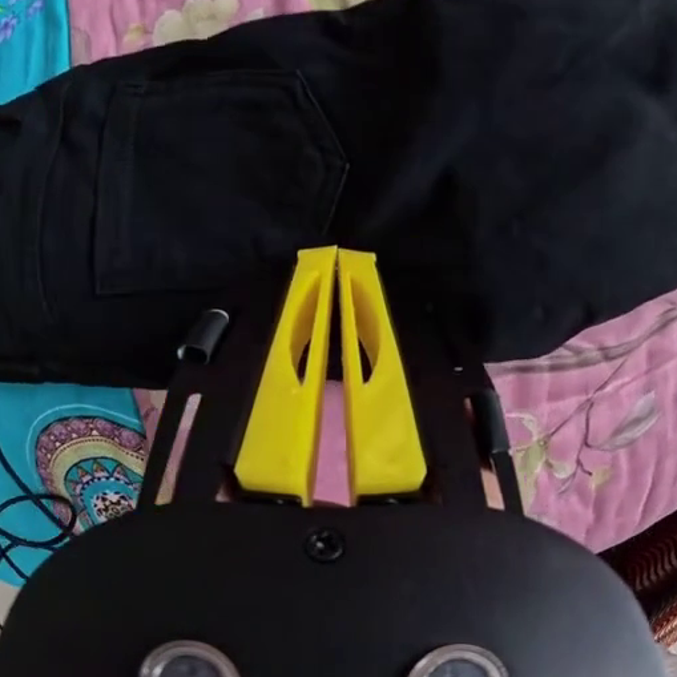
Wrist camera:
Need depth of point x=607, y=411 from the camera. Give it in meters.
Around 0.193 m.
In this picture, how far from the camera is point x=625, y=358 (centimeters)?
18.2 cm from the camera.
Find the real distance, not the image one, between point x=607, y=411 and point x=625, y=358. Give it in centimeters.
Close to 3.4 cm.
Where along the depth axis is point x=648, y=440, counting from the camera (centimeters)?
Somewhere near 20.4 cm.
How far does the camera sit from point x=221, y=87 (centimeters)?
Estimated at 14.7 cm.
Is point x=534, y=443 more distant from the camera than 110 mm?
yes
